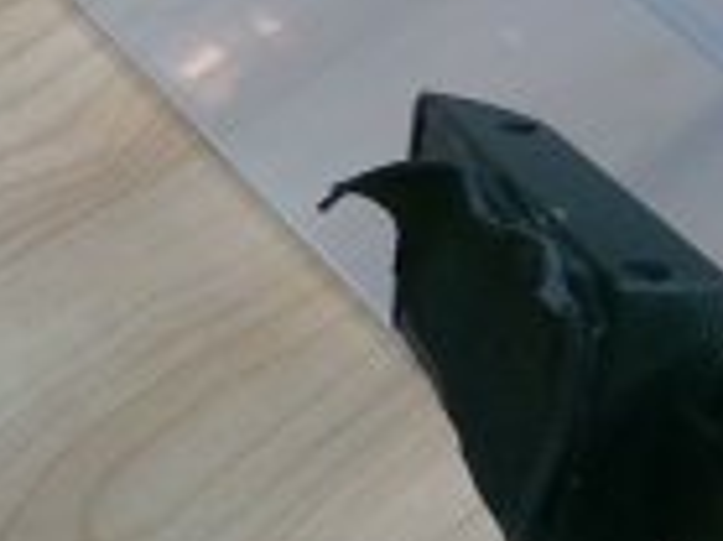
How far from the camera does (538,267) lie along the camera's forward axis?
3.61 inches

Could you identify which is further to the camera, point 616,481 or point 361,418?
point 361,418

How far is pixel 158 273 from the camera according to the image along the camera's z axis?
0.198 meters

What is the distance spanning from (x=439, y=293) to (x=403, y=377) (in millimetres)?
97

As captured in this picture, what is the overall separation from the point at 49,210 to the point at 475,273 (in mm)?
115

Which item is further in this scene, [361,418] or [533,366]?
[361,418]

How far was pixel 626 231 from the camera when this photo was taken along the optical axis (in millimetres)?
91

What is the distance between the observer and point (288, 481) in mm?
188

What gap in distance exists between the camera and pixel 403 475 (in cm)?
19.6

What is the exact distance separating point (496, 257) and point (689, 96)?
0.203 feet

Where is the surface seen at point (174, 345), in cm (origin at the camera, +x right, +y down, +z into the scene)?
(-3.2, 1.3, 19.3)

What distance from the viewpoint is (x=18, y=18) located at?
214mm

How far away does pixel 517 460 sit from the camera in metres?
0.095

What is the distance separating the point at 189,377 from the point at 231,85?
60 millimetres

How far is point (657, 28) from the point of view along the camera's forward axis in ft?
0.454

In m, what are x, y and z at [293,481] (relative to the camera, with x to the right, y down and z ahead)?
(-0.012, 0.034, 0.188)

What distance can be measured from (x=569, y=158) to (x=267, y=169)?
11.5 cm

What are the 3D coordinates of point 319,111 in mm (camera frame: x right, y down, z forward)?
(-9, -31, 221)

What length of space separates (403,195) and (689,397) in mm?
40

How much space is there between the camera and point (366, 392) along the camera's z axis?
0.659ft
